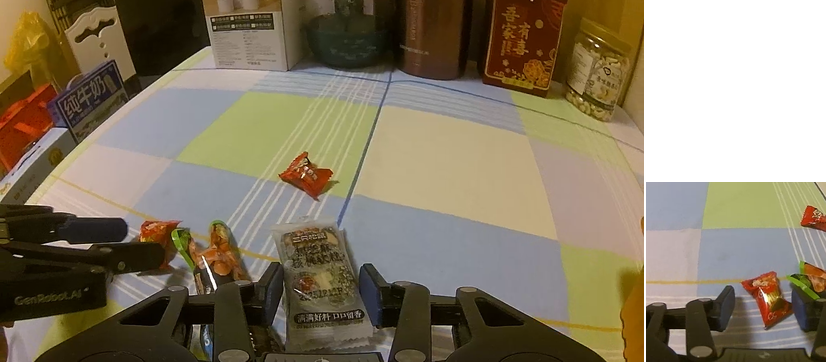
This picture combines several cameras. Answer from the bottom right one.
Of the checked table seen at (655, 206) and the red candy seen at (768, 299), the more remote from the camera is the checked table.
The point at (795, 215) appears at a camera distance of 26 cm.
The distance from the camera to the point at (745, 226) is 24 cm.
